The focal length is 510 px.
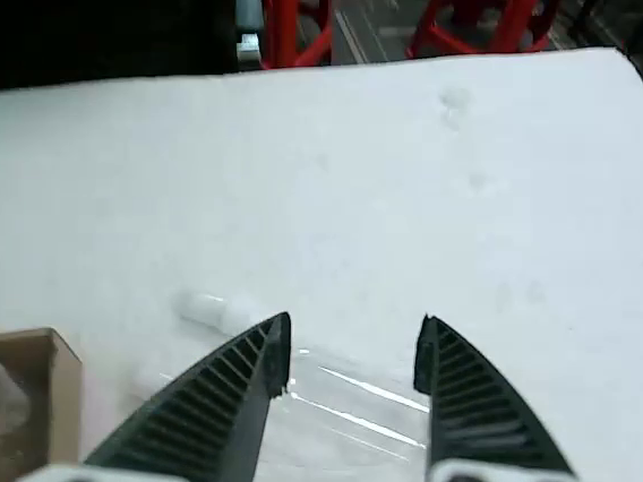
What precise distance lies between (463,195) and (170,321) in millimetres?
230

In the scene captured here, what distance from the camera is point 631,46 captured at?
175.0 cm

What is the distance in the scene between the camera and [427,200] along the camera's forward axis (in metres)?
0.381

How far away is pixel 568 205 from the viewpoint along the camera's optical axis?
388 millimetres

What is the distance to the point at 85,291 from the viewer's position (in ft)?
1.040

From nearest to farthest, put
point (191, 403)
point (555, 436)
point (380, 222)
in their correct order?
point (191, 403)
point (555, 436)
point (380, 222)

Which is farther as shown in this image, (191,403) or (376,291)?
(376,291)

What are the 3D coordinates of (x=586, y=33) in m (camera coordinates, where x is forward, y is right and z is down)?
(1.786, 0.921, -0.720)

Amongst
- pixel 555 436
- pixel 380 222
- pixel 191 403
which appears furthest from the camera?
pixel 380 222

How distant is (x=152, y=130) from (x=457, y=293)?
26.1 centimetres

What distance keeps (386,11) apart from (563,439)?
5.848ft

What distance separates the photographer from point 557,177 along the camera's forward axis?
0.405m

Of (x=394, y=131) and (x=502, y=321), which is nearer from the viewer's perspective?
(x=502, y=321)

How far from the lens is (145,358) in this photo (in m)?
0.295

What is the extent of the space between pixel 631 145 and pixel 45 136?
0.471 meters

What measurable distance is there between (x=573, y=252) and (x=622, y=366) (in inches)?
3.30

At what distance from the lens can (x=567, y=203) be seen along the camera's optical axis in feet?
1.279

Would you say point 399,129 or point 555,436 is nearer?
point 555,436

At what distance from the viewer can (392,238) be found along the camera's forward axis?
1.177 ft

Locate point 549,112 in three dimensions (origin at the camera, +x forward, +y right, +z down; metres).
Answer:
(0.450, 0.199, -0.112)

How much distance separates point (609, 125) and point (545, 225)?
14.3 centimetres

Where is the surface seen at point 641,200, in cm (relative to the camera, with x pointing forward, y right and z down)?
(39.6, 24.8, -3.1)

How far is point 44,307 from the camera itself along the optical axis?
309 millimetres
